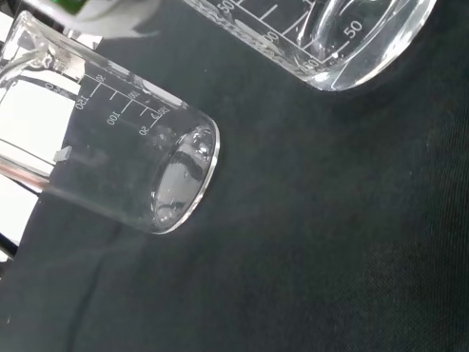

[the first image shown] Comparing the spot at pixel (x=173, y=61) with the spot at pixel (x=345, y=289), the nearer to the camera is the spot at pixel (x=345, y=289).
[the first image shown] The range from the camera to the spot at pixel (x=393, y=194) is sixteen centimetres.
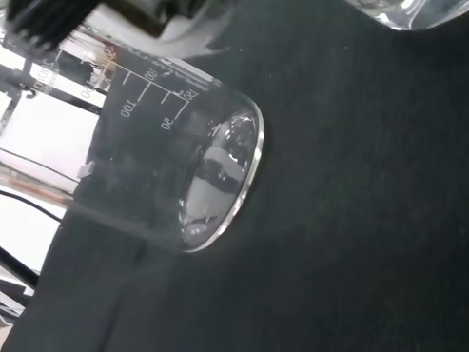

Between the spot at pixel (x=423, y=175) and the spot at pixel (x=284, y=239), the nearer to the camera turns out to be the spot at pixel (x=423, y=175).
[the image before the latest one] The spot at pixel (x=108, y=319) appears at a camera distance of twenty-nine centimetres.
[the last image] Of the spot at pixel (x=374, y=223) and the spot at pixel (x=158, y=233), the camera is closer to the spot at pixel (x=374, y=223).
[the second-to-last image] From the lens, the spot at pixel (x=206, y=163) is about twenty-six centimetres away.
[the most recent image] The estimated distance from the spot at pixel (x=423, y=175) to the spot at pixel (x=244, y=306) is seven centimetres.
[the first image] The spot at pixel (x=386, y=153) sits seventeen centimetres from the camera.
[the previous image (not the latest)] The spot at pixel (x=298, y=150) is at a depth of twenty-one centimetres.
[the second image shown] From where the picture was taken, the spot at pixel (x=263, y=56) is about twenty-four centimetres away.
